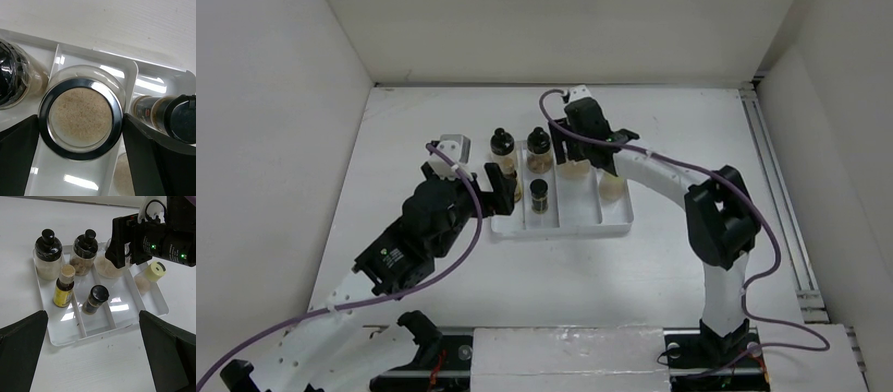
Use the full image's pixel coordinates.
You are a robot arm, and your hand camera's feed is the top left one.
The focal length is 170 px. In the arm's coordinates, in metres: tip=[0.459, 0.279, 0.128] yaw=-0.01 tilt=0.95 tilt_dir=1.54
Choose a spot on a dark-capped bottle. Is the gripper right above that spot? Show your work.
Dark-capped bottle: at (186, 118)
Spot straight below the gripper: (80, 117)
Gap right in the picture: about 0.086 m
Gap up in the picture: about -0.002 m
Picture right, in the arm's axes = (cos(yaw), sin(yaw)) = (cos(-0.01), sin(-0.01)) = (1.000, -0.010)
Picture up, in the arm's axes = (-sin(yaw), cos(yaw)) = (0.010, 1.000)
Move = gap right * picture right + gap up * picture up = 0.086 * (1.000, -0.010) + (-0.002) * (0.010, 1.000) = (0.086, -0.003) m
Goal = tip + move = (0.459, 0.279) + (0.086, -0.003) = (0.545, 0.276) m
Length of the move = sqrt(0.086^2 + (-0.003)^2) = 0.086 m
Lined up (within 0.02 m)? 0.086 >= 0.02, so no
